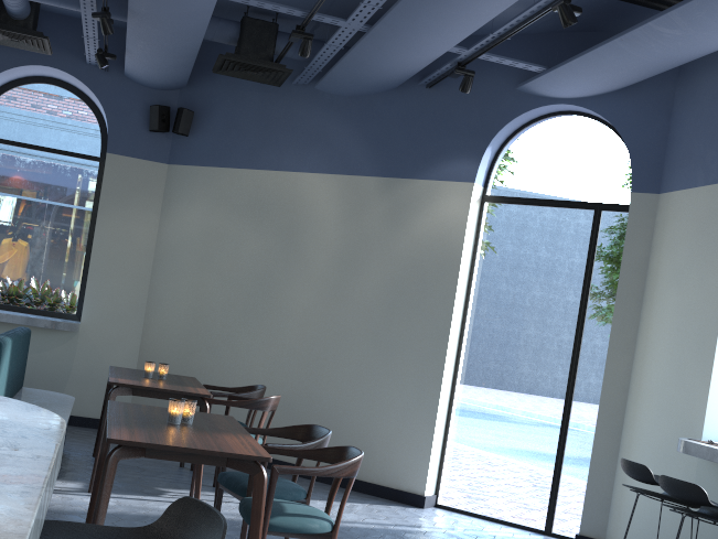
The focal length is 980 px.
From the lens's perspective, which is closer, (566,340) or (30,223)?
(566,340)

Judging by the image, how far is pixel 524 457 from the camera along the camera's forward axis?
25.2ft

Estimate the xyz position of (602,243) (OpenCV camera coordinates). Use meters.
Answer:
(1.89, -0.20, 7.61)

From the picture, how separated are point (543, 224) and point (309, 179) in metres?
2.19

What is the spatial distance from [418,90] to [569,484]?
3.48m

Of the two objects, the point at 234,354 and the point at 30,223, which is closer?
the point at 234,354

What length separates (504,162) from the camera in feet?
26.7

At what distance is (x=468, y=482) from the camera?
311 inches

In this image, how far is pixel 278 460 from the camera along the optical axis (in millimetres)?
8595

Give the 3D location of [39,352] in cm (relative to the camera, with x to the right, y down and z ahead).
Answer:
(-308, 80, 938)

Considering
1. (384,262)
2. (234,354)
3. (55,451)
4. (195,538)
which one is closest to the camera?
(55,451)

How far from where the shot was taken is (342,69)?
8.09 meters

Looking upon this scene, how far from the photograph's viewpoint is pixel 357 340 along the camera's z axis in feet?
27.5

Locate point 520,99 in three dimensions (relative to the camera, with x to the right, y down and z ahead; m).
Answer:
(1.28, -1.35, 7.90)

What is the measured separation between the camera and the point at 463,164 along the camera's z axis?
8082 millimetres

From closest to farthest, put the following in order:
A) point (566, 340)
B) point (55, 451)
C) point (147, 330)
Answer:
point (55, 451), point (566, 340), point (147, 330)

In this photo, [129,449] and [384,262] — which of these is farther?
[384,262]

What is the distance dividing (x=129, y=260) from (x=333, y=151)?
94.5 inches

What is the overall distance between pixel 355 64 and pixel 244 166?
6.20 feet

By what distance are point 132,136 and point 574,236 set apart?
14.7ft

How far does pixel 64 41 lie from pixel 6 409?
8302 millimetres

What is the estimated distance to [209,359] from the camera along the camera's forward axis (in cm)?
916

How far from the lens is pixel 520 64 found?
737 cm
